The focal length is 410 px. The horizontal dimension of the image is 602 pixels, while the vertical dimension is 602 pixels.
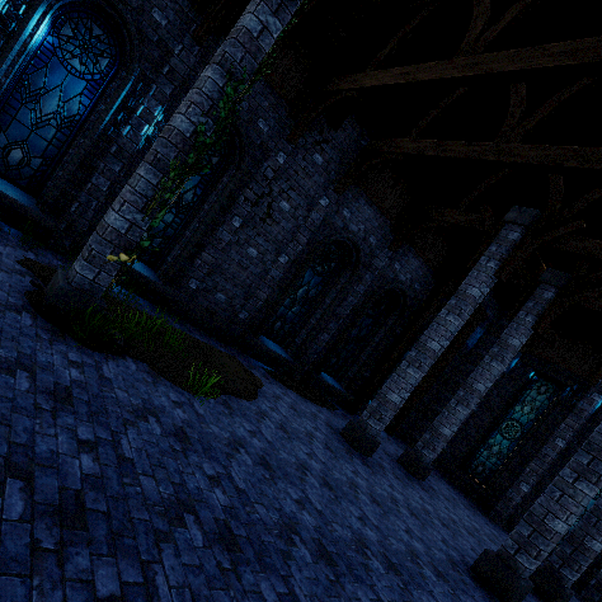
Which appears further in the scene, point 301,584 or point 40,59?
point 40,59

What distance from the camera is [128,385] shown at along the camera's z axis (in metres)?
5.00

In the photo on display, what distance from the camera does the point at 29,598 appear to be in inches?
77.3

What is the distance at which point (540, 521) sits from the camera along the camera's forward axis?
7.45 metres

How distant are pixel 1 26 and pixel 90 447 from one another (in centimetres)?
776

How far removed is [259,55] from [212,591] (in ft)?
20.2

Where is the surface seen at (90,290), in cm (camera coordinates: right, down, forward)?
(-299, -15, 549)

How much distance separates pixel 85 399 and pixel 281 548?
2.54m

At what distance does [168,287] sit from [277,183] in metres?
3.89

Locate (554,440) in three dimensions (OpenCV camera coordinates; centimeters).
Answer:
(862, 482, 1475)

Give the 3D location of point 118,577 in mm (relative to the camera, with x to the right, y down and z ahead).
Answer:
(-1181, 1785, 2448)

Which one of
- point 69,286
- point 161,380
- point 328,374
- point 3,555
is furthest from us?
point 328,374

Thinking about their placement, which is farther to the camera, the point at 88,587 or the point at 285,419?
the point at 285,419

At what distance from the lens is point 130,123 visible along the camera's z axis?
832 cm

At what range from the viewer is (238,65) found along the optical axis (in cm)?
554

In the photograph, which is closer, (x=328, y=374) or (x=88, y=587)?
(x=88, y=587)

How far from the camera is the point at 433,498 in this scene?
11304 mm

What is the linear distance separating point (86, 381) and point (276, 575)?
2831 millimetres

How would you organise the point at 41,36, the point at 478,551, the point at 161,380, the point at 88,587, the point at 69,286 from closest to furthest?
the point at 88,587, the point at 69,286, the point at 161,380, the point at 41,36, the point at 478,551

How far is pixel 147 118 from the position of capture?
847 cm

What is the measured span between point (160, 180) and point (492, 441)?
15961mm

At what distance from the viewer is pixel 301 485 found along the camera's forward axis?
5.86 meters

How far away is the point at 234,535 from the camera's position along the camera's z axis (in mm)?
3690
